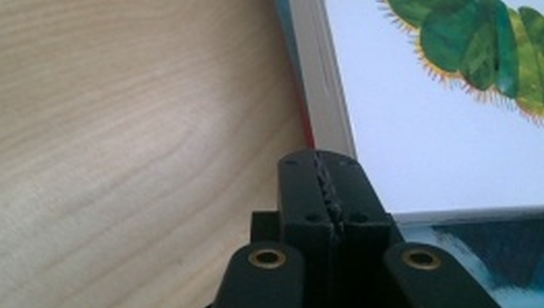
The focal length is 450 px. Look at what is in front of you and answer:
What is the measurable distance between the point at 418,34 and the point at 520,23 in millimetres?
60

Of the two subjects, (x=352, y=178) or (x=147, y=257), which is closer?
(x=352, y=178)

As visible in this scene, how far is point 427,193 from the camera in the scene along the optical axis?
0.338 ft

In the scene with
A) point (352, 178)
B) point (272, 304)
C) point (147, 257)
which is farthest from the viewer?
point (147, 257)

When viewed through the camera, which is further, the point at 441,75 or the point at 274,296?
the point at 441,75

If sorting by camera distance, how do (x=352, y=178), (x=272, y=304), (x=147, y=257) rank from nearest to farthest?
(x=272, y=304)
(x=352, y=178)
(x=147, y=257)

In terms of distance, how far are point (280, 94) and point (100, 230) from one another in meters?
0.07

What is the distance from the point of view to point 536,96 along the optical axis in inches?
5.80

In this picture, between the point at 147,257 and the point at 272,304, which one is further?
the point at 147,257

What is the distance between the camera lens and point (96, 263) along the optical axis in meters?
0.11

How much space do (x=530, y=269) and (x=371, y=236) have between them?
78 millimetres

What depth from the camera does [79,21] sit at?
0.14 m

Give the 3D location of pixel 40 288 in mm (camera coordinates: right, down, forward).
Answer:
(-57, 33, 107)

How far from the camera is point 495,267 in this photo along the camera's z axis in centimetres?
12.3

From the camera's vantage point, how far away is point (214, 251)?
4.97 inches

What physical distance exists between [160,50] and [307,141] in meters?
0.06

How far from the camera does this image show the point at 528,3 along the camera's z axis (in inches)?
6.64

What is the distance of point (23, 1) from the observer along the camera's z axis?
134 mm

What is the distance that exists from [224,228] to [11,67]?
74 mm

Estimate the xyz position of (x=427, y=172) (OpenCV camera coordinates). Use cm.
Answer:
(3.7, 0.5, 10.6)

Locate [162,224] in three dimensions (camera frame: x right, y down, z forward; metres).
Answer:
(-0.031, 0.020, 0.124)

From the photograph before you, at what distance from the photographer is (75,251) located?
113 millimetres

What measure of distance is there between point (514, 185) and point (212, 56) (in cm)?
10.1
